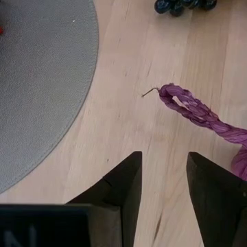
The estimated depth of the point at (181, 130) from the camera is 250 mm.
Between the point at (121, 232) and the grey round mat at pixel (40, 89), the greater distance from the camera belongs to the grey round mat at pixel (40, 89).
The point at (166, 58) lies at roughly 260 mm from the camera.
